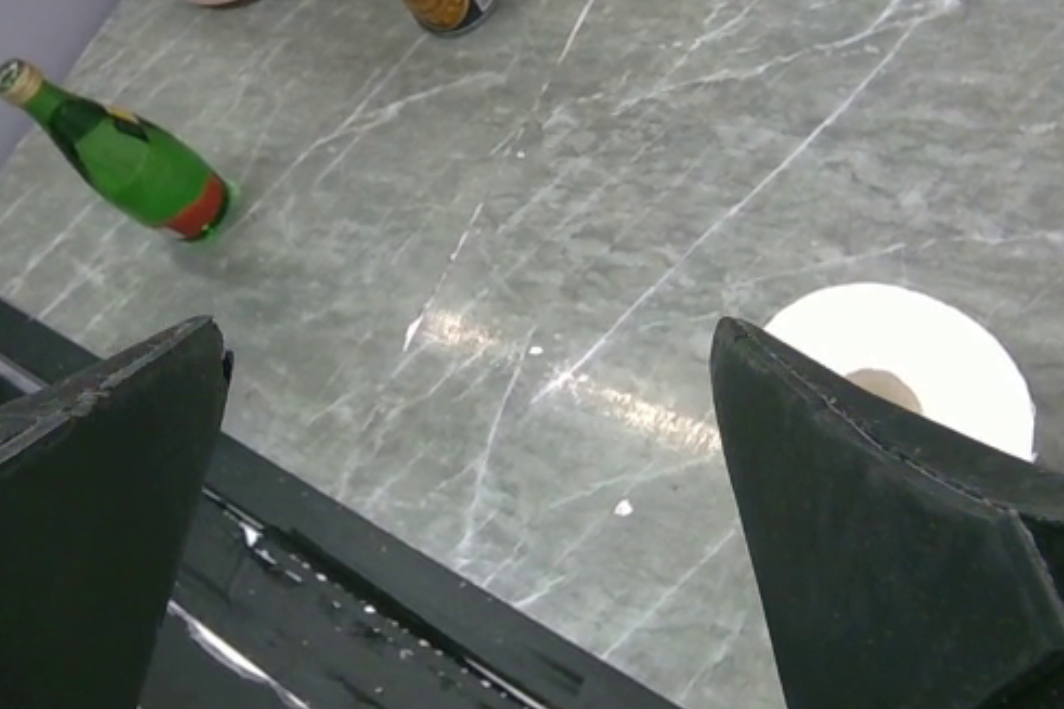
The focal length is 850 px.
[request] Is the list [the paper towel roll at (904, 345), the green bottle at (128, 161)] already sorted by image x from smallest to largest, with x growing rightward?
[reply] no
[request] Suppose the green bottle at (128, 161) gets towed away from the paper towel roll. Which side of the green bottle at (128, 161) is at the front, right or left?
[reply] left
[request] Relative to the green bottle at (128, 161), does the paper towel roll belong to the foreground or the background of the shot?
[reply] the foreground
